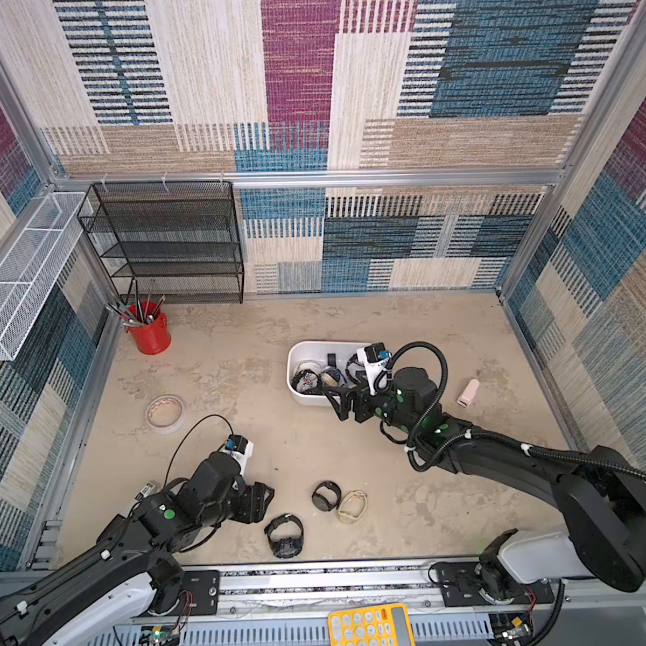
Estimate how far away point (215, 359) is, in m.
1.086
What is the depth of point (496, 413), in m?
0.986
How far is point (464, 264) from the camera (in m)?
1.198
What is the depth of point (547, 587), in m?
0.749
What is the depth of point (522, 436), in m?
0.944
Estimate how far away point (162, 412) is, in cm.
99.9
